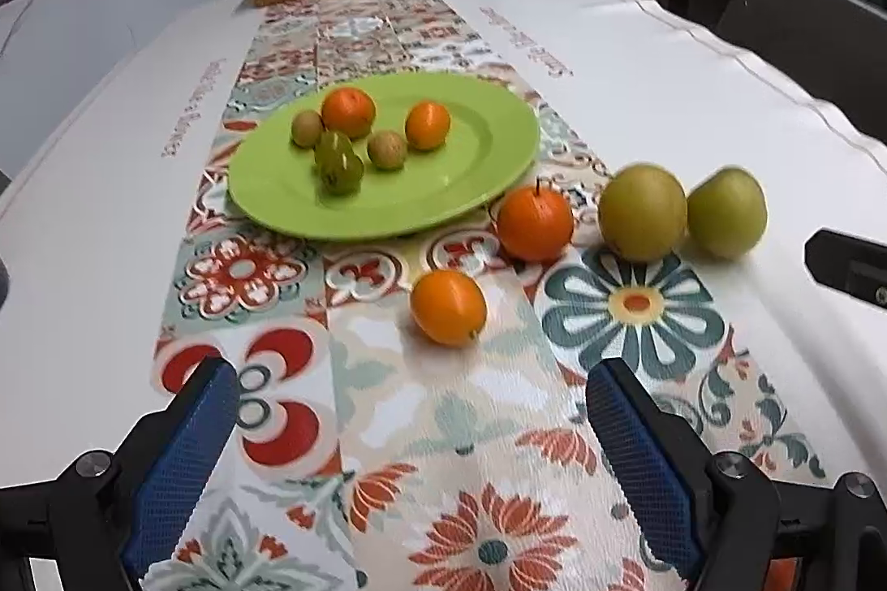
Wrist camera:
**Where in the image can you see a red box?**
This photo doesn't show any red box.

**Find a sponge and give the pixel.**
This image doesn't seem to have a sponge in it.

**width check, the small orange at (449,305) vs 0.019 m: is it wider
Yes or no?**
Yes

